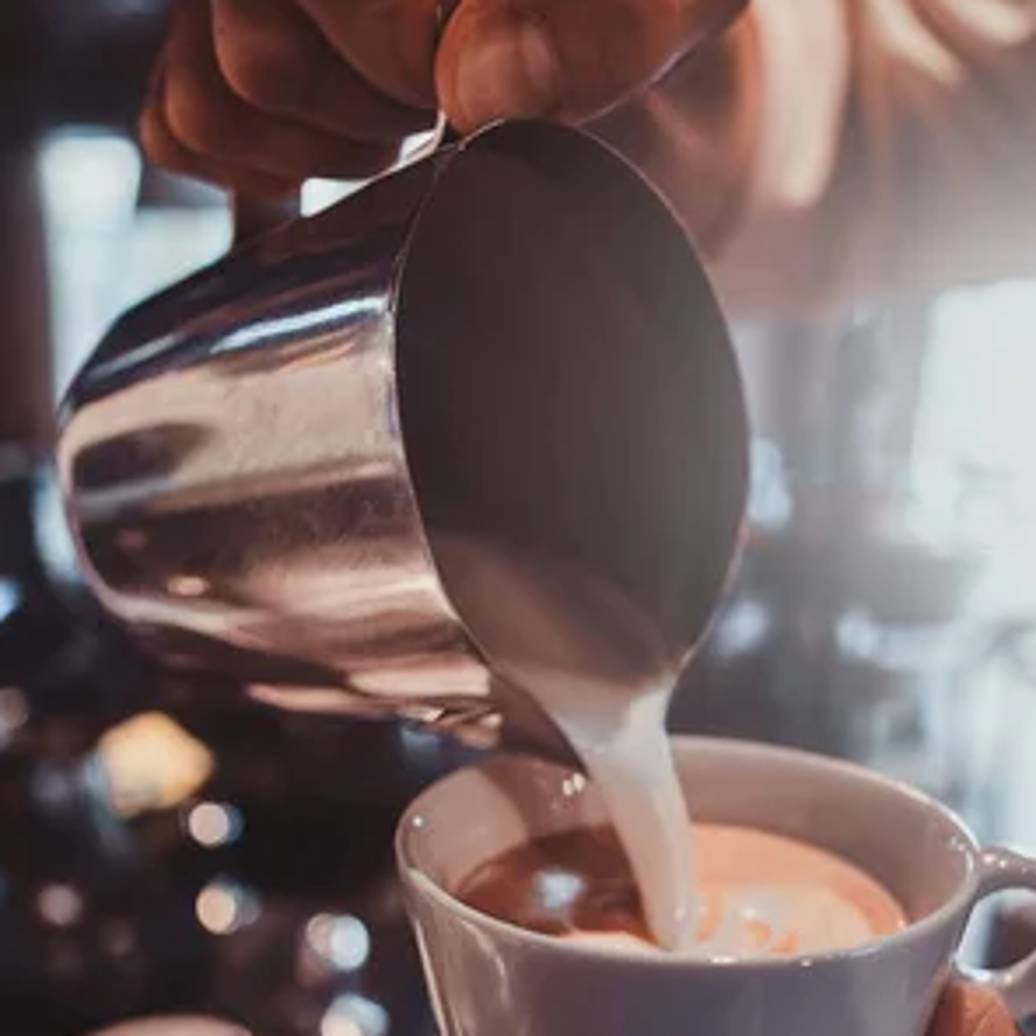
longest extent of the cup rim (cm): 9.1
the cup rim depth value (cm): 26.9
